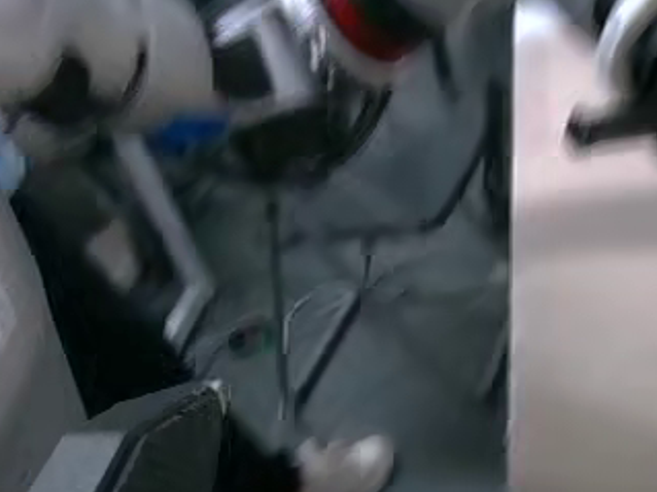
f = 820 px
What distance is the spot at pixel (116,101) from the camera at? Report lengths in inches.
Roughly 14.7 inches from the viewpoint.
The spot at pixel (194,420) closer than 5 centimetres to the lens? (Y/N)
N
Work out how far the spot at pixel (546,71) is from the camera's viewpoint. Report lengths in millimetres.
It's roughly 690 millimetres from the lens.
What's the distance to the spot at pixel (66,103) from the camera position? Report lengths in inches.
Estimated at 14.3 inches.
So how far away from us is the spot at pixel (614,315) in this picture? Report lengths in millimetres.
The camera is 410 millimetres from the spot at pixel (614,315).
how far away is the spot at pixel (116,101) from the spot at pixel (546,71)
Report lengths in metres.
About 0.430 metres apart.
